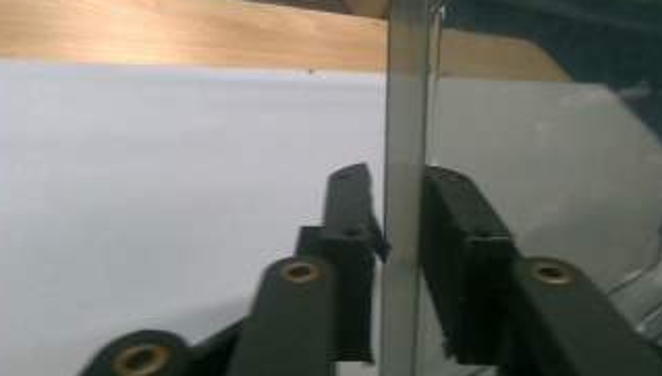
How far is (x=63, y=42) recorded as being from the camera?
0.776ft

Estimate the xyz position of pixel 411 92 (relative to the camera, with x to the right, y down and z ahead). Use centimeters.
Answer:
(1.7, -2.0, 9.3)

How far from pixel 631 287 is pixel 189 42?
28.5 centimetres

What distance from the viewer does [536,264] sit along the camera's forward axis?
72 mm

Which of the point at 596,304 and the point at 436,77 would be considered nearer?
the point at 596,304

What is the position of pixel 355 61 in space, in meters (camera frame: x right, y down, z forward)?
(0.019, -0.098, 0.349)

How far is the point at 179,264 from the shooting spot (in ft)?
0.527

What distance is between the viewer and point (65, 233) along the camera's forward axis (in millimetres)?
152

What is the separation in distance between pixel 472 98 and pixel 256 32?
0.724 ft

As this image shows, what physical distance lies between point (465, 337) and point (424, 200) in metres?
0.031

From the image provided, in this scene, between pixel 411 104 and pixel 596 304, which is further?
pixel 411 104

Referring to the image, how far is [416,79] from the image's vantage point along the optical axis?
9.2 centimetres

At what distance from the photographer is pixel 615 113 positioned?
0.184 meters

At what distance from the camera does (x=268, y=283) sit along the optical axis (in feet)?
0.228

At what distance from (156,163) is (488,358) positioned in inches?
5.93

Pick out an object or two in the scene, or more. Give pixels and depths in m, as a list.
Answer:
- thin lid wall (555,156): 0.169 m

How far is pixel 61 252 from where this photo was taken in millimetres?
148

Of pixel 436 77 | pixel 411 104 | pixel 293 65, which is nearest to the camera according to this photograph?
pixel 411 104
